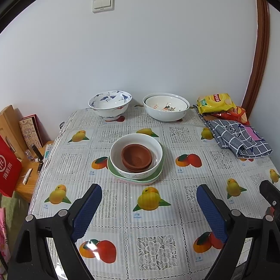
Find the depth of the fruit-print tablecloth at pixel (x=151, y=226). Reply in plain English. -> The camera sees the fruit-print tablecloth at pixel (x=151, y=226) at a depth of 23.6 centimetres.
what depth is the spot at pixel (x=246, y=190) at
Reply in plain English. -> Measured from the camera, the spot at pixel (x=246, y=190) is 27.4 centimetres away.
I'd like to know how much farther the spot at pixel (x=204, y=183) is than the spot at pixel (x=80, y=245) from where the camera is. Reply in plain English. -> From the camera, the spot at pixel (x=204, y=183) is more distant than the spot at pixel (x=80, y=245) by 11.5 centimetres.
Give the depth of the spot at pixel (x=208, y=235) relative to the camera. Reply in plain English. -> The spot at pixel (x=208, y=235) lies at roughly 20.7 centimetres from the camera.
